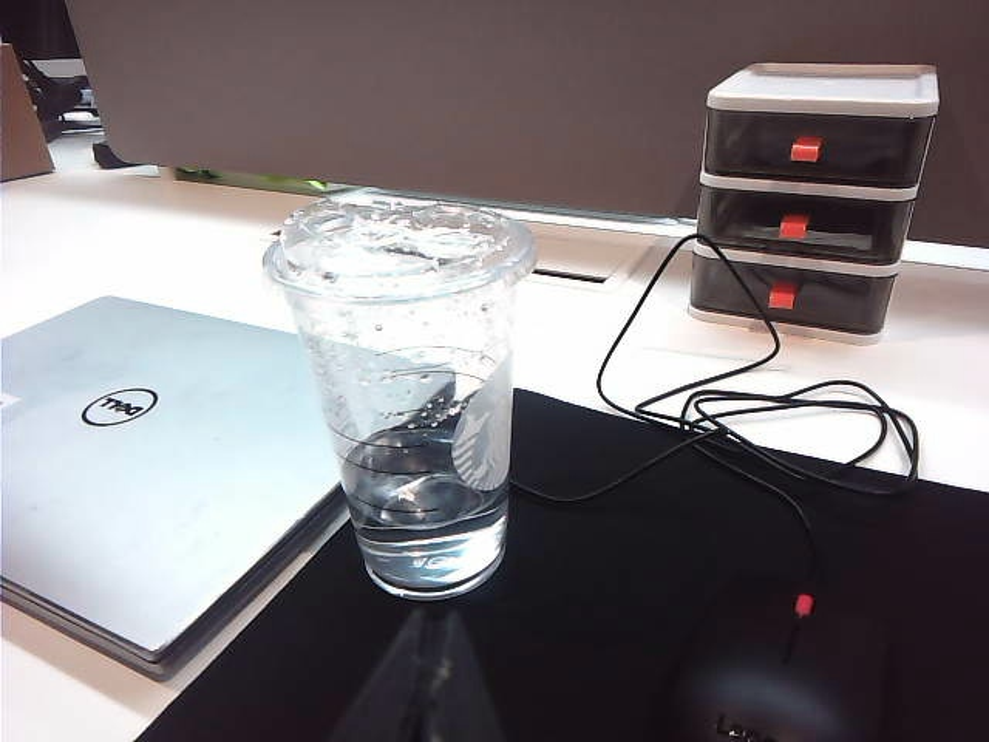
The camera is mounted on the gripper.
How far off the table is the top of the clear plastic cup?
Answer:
roughly 154 mm
